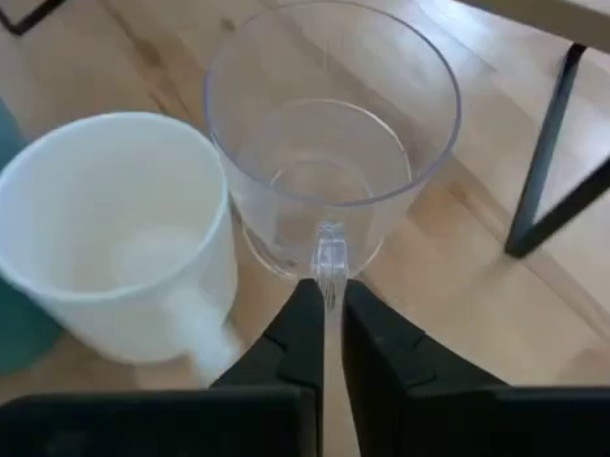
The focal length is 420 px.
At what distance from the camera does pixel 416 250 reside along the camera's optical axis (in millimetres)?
249

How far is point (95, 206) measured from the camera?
0.656 feet

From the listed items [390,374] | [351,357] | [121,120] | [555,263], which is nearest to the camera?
[390,374]

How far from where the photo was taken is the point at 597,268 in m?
0.249

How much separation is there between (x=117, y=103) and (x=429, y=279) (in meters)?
0.235

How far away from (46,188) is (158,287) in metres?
0.073

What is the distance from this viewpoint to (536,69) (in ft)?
1.063

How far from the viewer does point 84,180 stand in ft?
0.621

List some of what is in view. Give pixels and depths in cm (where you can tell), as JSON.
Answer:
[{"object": "glass", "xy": [329, 137]}, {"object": "white mug", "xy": [108, 241], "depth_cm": 21.2}]

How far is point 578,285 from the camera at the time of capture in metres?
0.244

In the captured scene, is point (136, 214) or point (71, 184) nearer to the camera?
point (71, 184)

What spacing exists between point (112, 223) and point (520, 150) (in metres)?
0.260

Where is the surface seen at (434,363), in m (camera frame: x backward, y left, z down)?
(-0.065, -0.020, 0.021)

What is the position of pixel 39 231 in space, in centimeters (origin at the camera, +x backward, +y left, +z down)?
(-17.6, 11.2, 0.1)

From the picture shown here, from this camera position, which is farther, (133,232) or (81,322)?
(133,232)

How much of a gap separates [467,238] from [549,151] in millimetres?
97

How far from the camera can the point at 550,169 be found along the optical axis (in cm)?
28.1

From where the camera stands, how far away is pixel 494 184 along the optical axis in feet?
0.897
